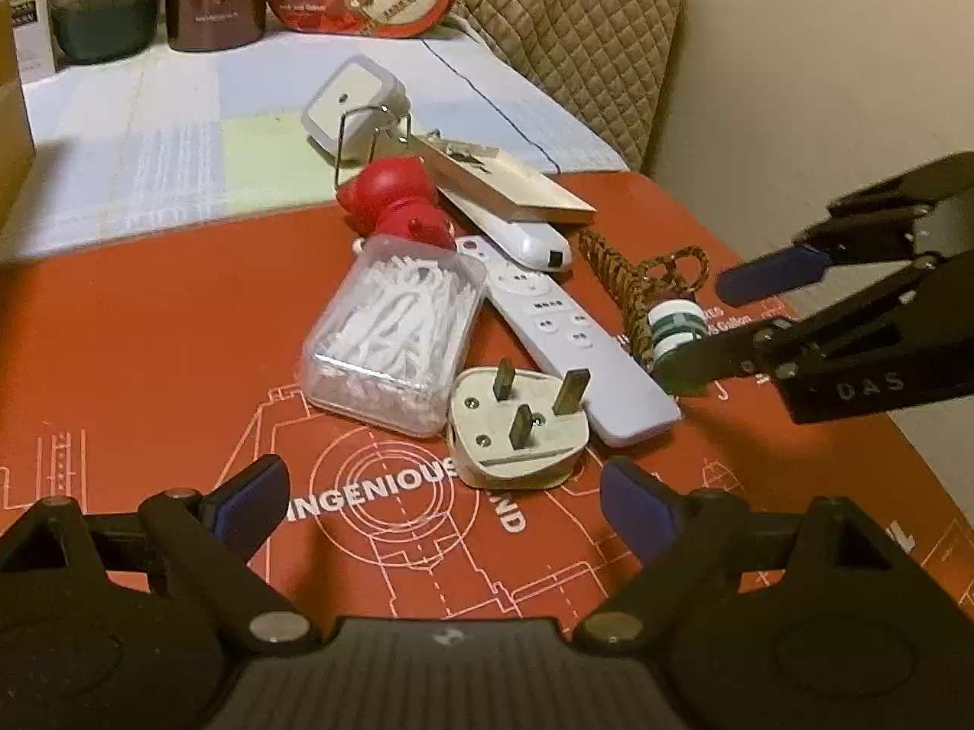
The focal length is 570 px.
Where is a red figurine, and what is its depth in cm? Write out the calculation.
Position in the image: (392, 196)
Opposite edges: (361, 233), (437, 193)
Size in the image = sqrt((437 - 361)**2 + (233 - 193)**2) = 86 px
True size ~ 4.4 cm
Depth = focal length * true size / size in the image = 570 * 4.4 / 86 = 29.2 cm
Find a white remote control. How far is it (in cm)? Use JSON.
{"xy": [625, 407], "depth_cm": 21.3}
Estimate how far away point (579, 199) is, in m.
0.345
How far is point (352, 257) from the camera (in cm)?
29.2
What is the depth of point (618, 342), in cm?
24.4
